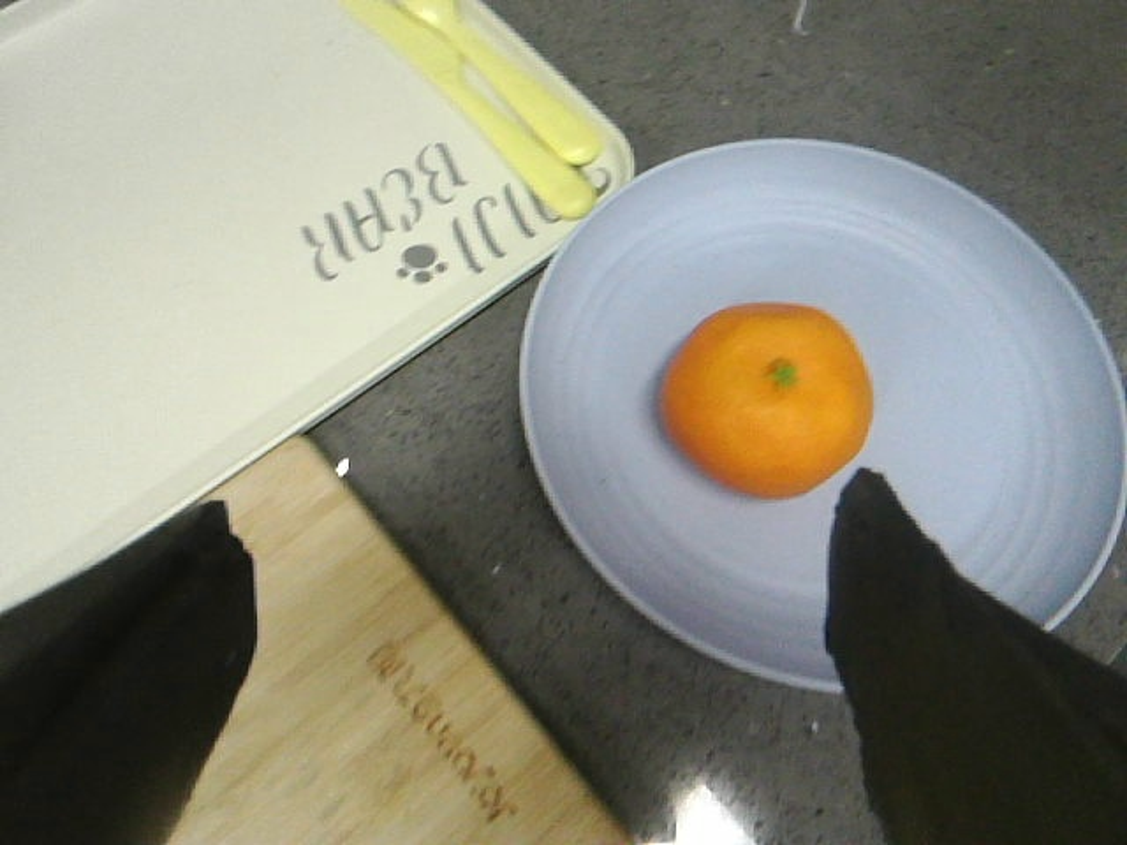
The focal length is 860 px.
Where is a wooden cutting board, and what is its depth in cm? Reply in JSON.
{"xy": [374, 731], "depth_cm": 28.7}
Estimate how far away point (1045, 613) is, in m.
0.288
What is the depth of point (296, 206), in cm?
38.4
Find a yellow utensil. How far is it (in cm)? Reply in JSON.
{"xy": [553, 180], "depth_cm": 38.2}
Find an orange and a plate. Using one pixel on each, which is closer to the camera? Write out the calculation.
Orange: at (765, 388), depth ≈ 28.9 cm
Plate: at (995, 439), depth ≈ 33.9 cm
Depths: 28.9 < 33.9
Closer to the camera: orange
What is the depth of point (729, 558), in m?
0.322
